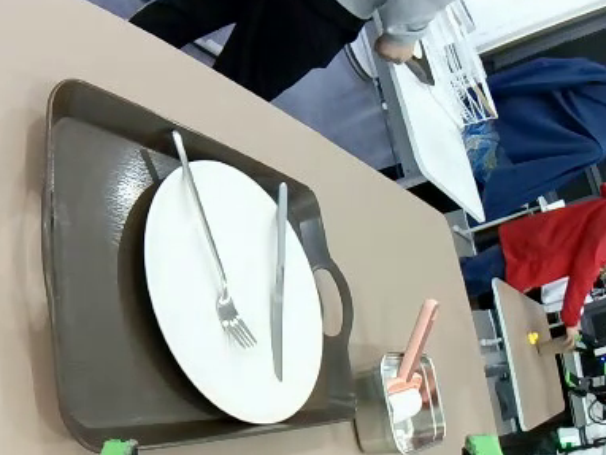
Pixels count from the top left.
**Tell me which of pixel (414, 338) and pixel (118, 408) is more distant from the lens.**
pixel (414, 338)

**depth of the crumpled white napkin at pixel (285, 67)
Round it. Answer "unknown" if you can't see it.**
unknown

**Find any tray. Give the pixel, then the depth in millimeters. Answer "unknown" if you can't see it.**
(91, 317), 397 millimetres

